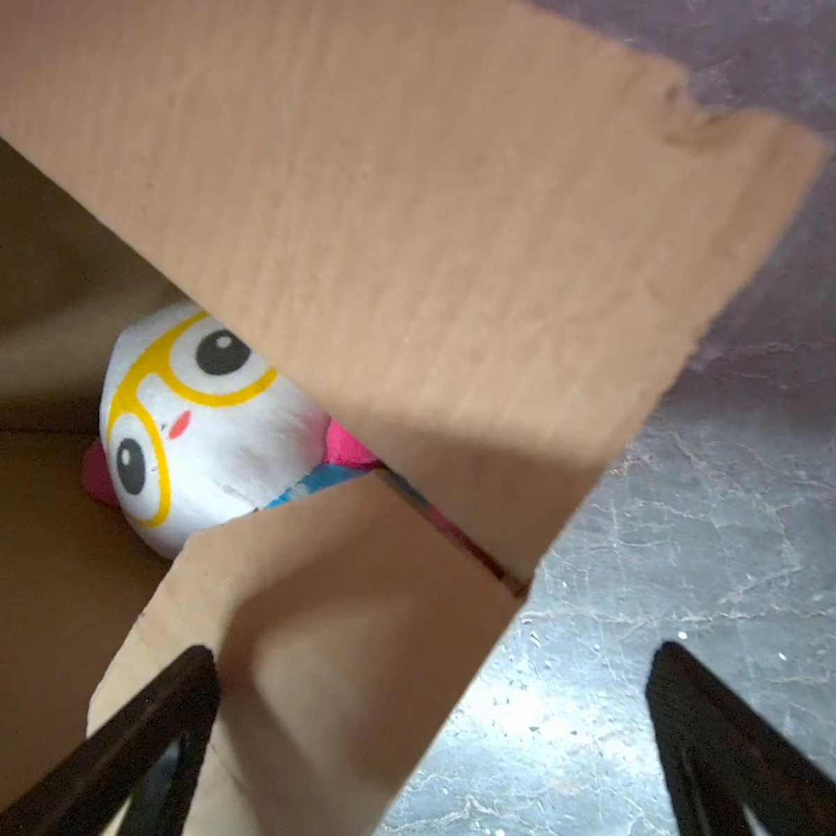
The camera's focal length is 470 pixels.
- If the left half of the photo were blacked out, could you still see the white plush toy at [214, 430]? Answer in JSON.
- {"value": "no"}
- To drop the white plush toy at [214, 430] out of the shot soonest, which way should the camera pan, left or right? Answer in JSON.
- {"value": "right"}
